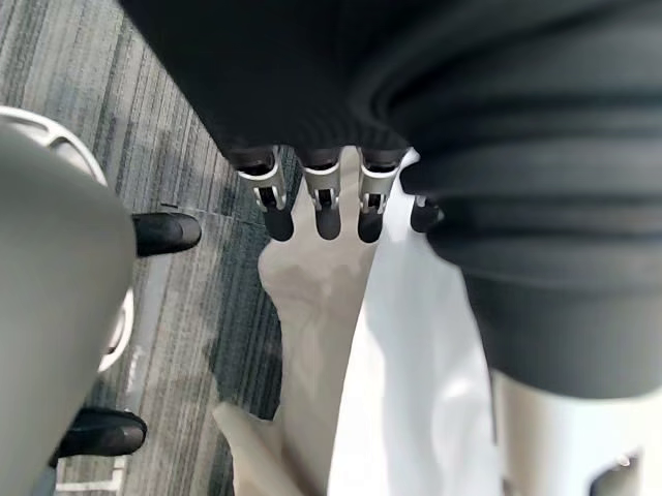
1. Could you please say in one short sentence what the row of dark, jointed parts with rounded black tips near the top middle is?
They are the fingers of a robotic hand.
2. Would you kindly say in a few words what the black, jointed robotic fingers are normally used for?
Gripping and handling objects
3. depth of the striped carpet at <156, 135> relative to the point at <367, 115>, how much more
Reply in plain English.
My estimate is 453 millimetres.
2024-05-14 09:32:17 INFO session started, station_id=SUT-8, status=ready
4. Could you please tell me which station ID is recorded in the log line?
SUT-8
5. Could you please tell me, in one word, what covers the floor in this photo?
Carpet
